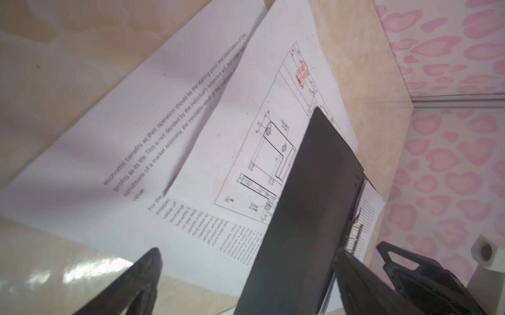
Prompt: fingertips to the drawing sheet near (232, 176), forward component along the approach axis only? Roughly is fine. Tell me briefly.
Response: 79 millimeters forward.

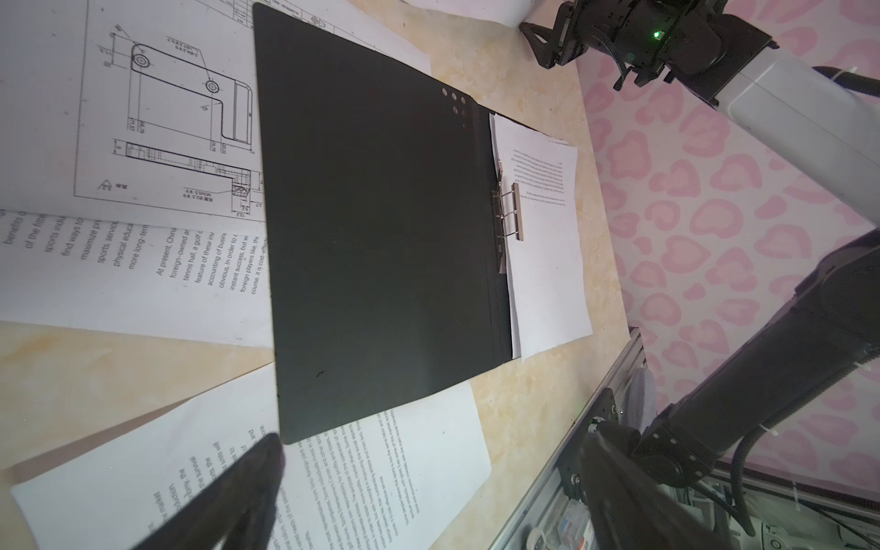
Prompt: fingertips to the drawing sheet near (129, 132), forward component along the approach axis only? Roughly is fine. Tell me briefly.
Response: 138 millimeters forward.

